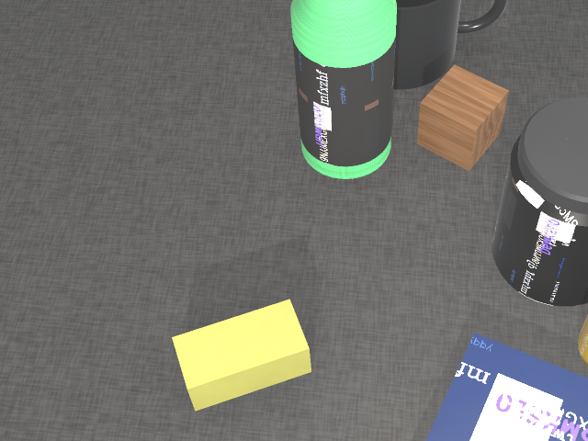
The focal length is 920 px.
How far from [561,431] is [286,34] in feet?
1.300

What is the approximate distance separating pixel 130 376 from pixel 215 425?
0.220 ft

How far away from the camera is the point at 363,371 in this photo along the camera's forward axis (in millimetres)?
590

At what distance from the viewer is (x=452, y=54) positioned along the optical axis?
2.398 feet

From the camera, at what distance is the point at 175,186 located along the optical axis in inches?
26.94

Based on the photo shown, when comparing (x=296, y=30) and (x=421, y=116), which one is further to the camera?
(x=421, y=116)

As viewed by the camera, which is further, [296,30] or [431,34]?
[431,34]

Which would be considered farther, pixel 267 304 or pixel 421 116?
pixel 421 116

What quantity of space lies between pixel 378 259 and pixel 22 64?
0.351m

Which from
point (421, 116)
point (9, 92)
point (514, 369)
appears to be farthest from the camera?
point (9, 92)

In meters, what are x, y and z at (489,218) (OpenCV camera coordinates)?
(0.139, -0.002, 0.652)

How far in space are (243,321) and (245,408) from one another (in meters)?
0.055

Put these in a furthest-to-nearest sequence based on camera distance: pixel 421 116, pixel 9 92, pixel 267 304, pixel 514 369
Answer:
pixel 9 92
pixel 421 116
pixel 267 304
pixel 514 369

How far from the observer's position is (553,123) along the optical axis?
1.789ft

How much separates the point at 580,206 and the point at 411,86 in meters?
0.239

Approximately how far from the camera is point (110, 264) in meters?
0.648

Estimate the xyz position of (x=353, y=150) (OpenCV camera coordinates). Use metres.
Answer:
(0.042, -0.050, 0.652)

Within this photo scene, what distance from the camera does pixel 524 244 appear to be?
570 mm

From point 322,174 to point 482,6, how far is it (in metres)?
0.221

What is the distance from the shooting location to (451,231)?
25.50 inches

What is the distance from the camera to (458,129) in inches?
25.58

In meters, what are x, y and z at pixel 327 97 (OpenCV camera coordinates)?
(0.022, -0.081, 0.610)

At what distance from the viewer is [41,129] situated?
0.725 m
